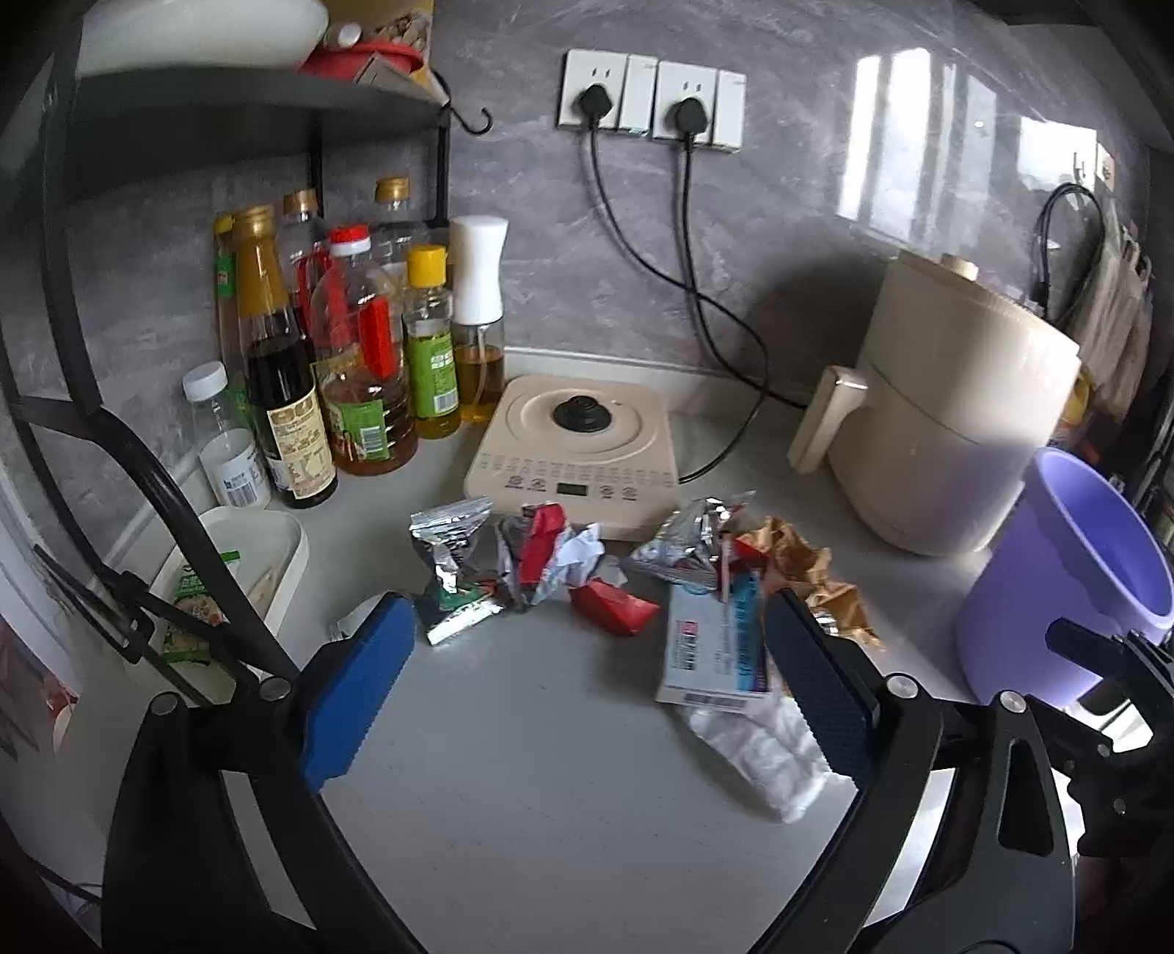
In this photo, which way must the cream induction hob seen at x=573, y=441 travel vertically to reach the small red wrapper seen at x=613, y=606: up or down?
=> down
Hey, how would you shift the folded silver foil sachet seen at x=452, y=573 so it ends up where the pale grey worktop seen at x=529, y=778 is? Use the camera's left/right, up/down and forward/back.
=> right by 1.8 inches / down by 4.2 inches / back by 1.7 inches
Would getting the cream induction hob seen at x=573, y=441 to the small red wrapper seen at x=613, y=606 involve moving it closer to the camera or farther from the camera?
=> closer
